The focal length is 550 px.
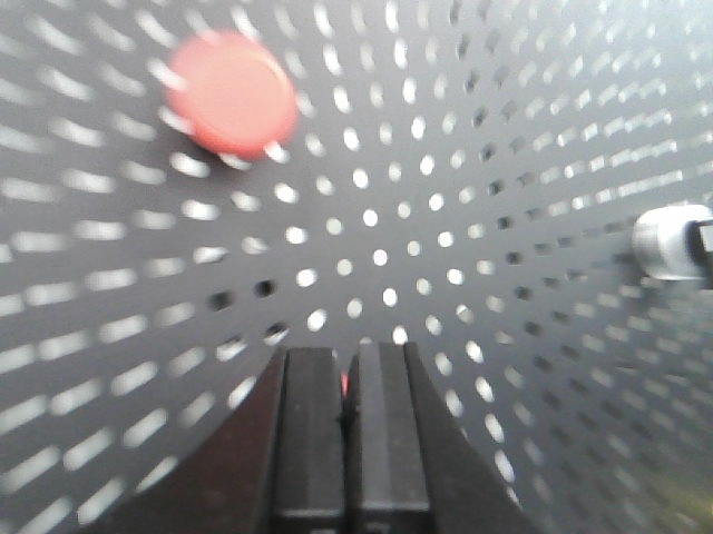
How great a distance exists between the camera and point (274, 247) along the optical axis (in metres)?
0.197

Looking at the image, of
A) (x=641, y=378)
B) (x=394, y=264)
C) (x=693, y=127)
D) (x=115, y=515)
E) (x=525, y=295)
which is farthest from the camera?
(x=693, y=127)

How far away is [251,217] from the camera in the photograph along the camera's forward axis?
0.194 meters

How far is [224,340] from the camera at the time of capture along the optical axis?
187 millimetres

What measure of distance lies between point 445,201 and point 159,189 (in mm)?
111

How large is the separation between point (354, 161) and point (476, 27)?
0.089 meters

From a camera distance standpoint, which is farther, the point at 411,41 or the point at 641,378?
the point at 641,378

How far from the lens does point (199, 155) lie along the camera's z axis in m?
0.190

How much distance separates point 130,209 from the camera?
0.180 metres

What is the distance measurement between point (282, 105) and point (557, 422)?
0.589 ft

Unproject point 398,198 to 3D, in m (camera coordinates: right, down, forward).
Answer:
(0.022, -0.018, 0.217)

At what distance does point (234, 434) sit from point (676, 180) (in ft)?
0.943

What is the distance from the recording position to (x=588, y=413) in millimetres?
251

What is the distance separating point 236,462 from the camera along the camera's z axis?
0.074m

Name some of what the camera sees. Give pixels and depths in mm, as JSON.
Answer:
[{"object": "red button", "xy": [232, 91], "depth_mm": 170}, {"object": "silver knob", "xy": [667, 240], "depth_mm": 260}, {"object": "pegboard", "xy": [446, 223], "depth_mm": 225}]

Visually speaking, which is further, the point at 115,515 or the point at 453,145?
the point at 453,145

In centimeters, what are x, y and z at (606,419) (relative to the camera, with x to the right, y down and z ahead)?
(12.1, 8.2, 25.5)

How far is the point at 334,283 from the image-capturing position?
20.4 cm
